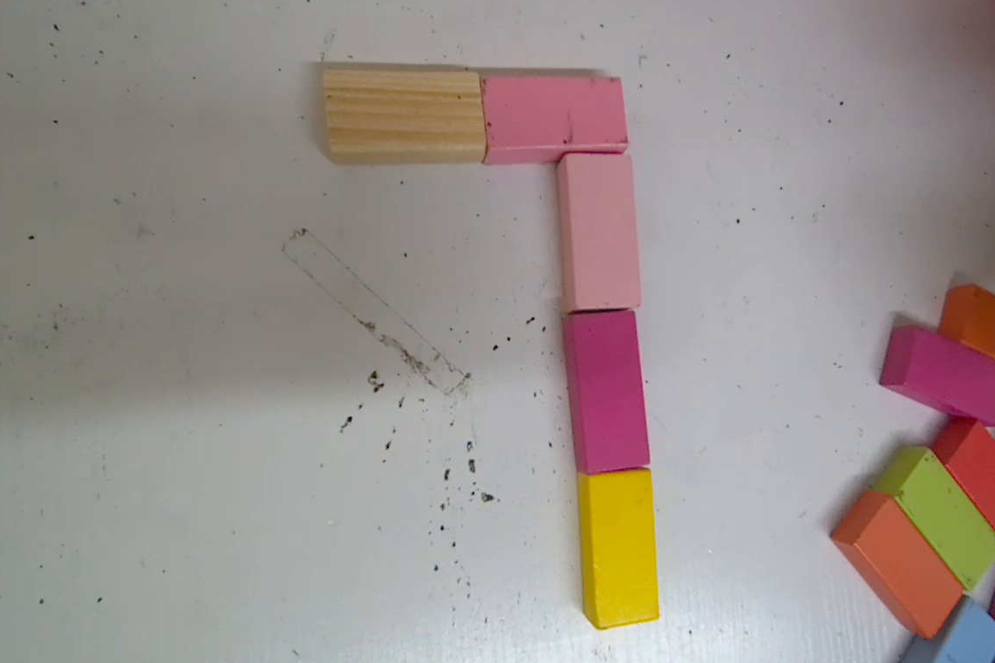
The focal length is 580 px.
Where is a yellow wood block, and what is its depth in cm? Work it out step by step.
Location: (619, 546)
Opposite edges: (581, 551), (654, 547)
Span in pixels = sqrt((654 - 581)^2 + (551 - 547)^2) = 73 px
Actual span: about 3.0 cm
Depth = focal length * actual span / span in pixels = 580 * 3.0 / 73 = 23.8 cm
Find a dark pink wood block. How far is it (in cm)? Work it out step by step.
Location: (607, 390)
Opposite edges: (568, 395), (643, 387)
Span in pixels = sqrt((643 - 568)^2 + (395 - 387)^2) = 75 px
Actual span: about 3.1 cm
Depth = focal length * actual span / span in pixels = 580 * 3.1 / 75 = 24.0 cm
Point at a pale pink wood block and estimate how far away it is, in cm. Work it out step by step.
Location: (601, 231)
Opposite edges: (594, 153), (603, 310)
Span in pixels = sqrt((603 - 594)^2 + (310 - 153)^2) = 157 px
Actual span: about 6.1 cm
Depth = focal length * actual span / span in pixels = 580 * 6.1 / 157 = 22.5 cm
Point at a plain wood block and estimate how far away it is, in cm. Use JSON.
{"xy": [403, 114], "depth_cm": 22.4}
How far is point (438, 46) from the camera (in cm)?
24.3
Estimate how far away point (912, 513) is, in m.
0.266
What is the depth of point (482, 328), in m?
0.242
